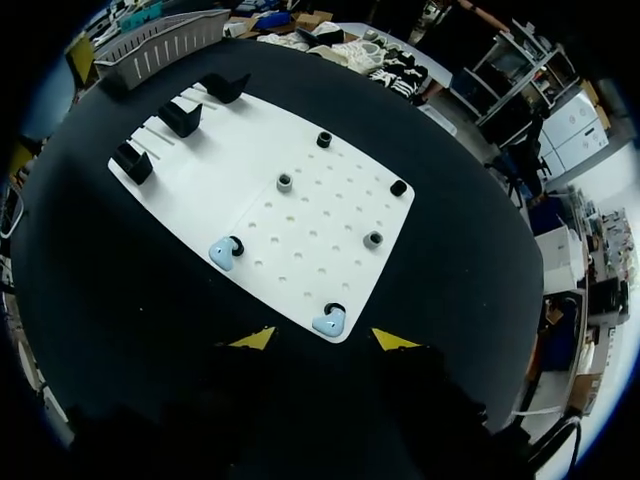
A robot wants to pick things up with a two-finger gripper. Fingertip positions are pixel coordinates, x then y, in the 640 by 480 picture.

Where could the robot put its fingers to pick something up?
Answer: [[311, 297], [335, 345]]

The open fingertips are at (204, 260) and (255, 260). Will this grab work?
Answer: Yes

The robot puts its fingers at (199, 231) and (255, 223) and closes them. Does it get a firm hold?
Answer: No

